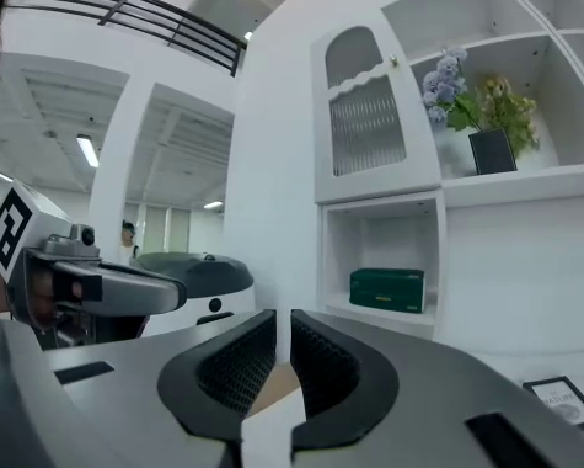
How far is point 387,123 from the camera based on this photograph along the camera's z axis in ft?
1.158

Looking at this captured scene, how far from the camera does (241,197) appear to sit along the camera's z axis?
4.248 ft

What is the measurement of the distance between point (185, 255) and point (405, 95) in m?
0.935

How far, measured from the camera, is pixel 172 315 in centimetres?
57.6

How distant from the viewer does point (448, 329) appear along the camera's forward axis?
43.2 cm

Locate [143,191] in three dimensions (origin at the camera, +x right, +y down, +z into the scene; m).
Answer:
(-3.711, -0.989, 3.808)

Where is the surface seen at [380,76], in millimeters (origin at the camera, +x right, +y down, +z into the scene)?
(228, -392, 350)

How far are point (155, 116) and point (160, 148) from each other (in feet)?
2.386

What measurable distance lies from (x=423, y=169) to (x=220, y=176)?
351.9 centimetres

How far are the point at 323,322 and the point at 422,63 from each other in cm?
57.1

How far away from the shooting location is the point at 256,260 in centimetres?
111.6

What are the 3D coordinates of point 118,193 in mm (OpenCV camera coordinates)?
(-1111, -232, 910)

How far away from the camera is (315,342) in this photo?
0.291ft

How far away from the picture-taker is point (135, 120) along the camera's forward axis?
93.5cm

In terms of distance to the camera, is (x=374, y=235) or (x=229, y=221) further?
(x=229, y=221)

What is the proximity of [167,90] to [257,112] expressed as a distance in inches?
32.32

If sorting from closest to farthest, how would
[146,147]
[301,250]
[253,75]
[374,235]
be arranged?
[374,235]
[301,250]
[253,75]
[146,147]

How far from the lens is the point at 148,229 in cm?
511.6

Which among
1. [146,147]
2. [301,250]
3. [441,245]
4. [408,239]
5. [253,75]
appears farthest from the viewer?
[146,147]

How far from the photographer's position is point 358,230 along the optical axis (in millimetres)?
611

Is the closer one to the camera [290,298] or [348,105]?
[348,105]

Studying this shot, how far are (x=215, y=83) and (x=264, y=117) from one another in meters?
0.795

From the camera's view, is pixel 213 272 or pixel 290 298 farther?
pixel 290 298
